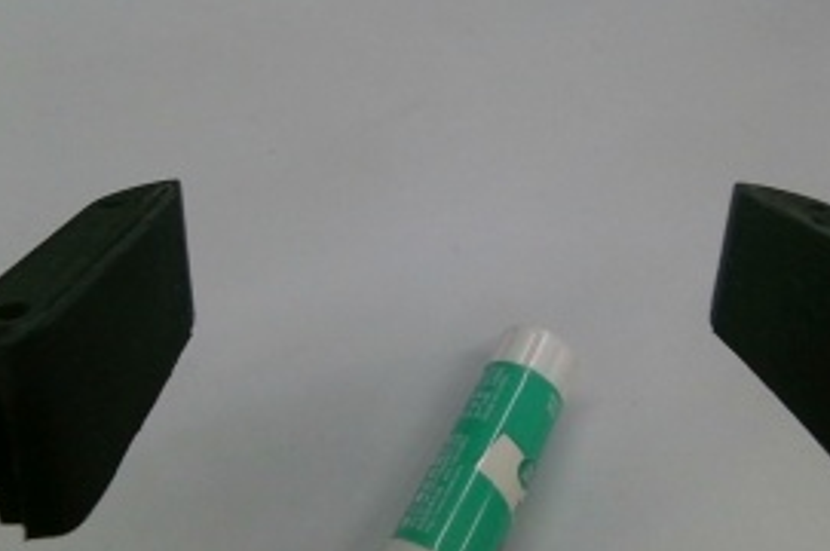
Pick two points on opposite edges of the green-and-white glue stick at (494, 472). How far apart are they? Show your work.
Real span ≈ 2.4 cm
Opposite edges: (445, 446), (526, 490)
Span in pixels = √((526 - 445)² + (490 - 446)²) = 92 px
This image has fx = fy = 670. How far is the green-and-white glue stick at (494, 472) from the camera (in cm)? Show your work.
Distance from the camera = focal length × real span / span in pixels = 670 × 2.4 / 92 = 17.5 cm
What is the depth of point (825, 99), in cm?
32.6
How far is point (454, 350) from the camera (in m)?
0.220
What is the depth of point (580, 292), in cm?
23.9
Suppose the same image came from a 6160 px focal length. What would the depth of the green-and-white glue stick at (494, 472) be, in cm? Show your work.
Distance from the camera = focal length × real span / span in pixels = 6160 × 2.4 / 92 = 160.7 cm
